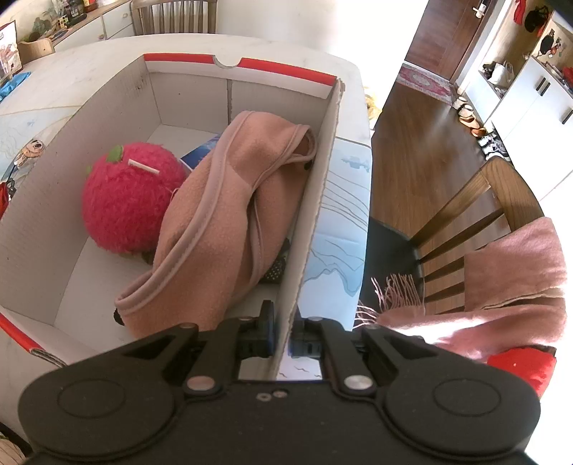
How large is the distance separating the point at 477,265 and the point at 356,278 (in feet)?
1.200

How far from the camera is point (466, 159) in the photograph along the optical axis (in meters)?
1.598

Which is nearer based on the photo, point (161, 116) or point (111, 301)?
point (111, 301)

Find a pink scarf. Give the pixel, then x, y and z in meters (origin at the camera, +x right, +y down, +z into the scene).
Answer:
(512, 286), at (0.397, 0.069, 0.343)

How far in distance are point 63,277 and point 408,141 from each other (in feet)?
6.018

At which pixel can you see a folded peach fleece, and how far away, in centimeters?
[222, 222], 16.1 centimeters

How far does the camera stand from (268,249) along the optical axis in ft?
0.681

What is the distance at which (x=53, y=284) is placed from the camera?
0.600 feet

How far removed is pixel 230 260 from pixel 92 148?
182 millimetres

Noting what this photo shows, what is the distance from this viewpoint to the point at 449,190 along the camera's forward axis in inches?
55.46

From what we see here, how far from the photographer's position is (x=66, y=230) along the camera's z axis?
190 mm

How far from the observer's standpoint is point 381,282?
625mm

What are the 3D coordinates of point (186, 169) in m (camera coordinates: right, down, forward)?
(-0.083, -0.066, 0.214)

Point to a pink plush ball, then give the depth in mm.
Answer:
[129,200], 171 mm

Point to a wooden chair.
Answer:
(518, 195)

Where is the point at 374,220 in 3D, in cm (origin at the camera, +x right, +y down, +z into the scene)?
(25.1, -7.2, 72.6)

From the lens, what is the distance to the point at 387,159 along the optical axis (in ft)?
4.676

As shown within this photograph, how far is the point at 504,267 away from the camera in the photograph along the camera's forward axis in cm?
37.2

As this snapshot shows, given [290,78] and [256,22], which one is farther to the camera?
[256,22]

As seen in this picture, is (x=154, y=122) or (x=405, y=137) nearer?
(x=154, y=122)

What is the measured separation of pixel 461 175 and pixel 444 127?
52.2 cm
